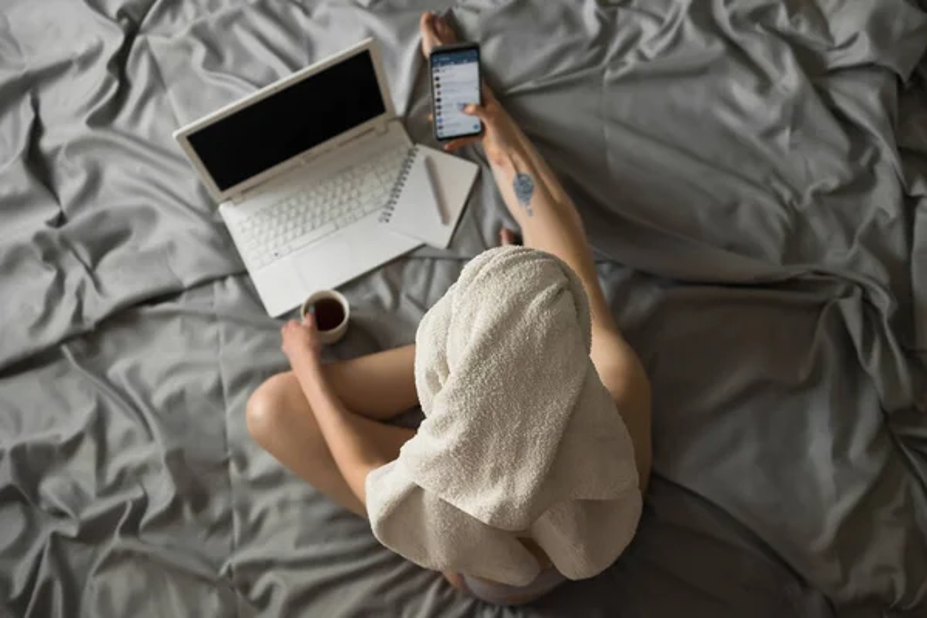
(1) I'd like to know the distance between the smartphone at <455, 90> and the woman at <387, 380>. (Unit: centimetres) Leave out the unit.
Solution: 49.4
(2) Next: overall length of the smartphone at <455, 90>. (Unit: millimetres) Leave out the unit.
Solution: 152
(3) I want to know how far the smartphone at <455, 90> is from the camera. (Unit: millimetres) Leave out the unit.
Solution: 1998
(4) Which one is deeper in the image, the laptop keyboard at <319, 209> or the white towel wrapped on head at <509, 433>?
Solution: laptop keyboard
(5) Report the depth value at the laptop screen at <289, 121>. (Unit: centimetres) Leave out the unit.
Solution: 196.0
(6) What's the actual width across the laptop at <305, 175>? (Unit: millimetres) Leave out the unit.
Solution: 360
